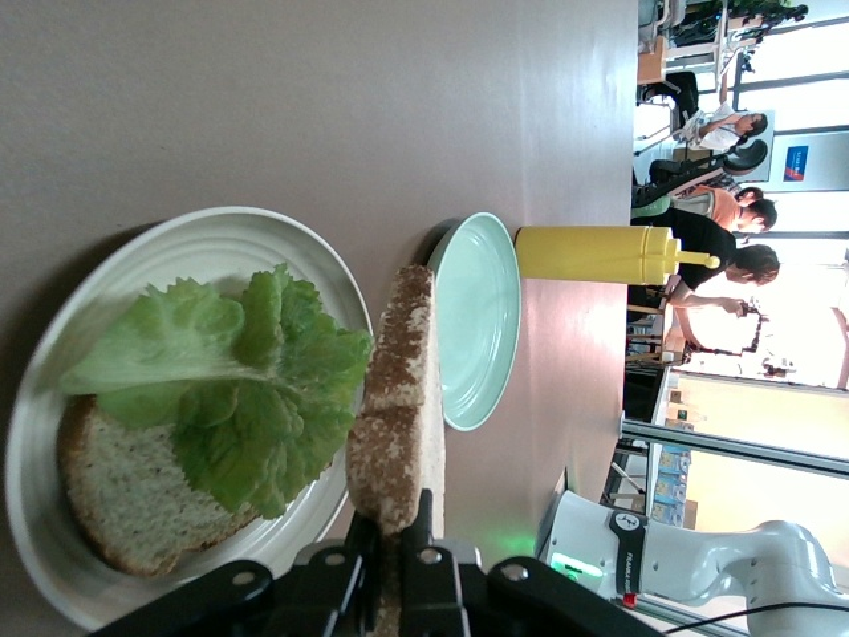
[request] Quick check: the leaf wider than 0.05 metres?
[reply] Yes.
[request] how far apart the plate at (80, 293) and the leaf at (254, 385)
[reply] 0.072 metres.
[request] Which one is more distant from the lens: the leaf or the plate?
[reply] The leaf.
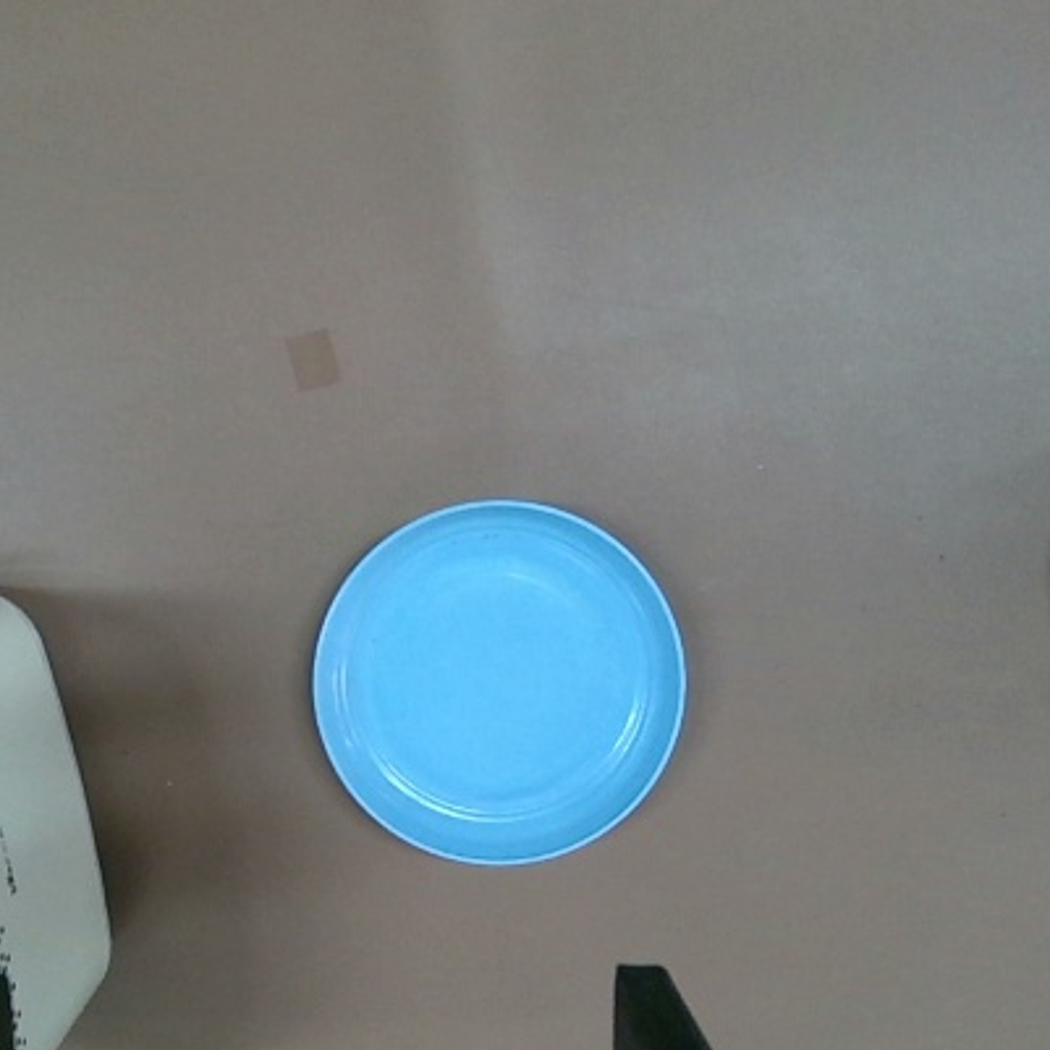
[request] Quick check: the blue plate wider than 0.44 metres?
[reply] No.
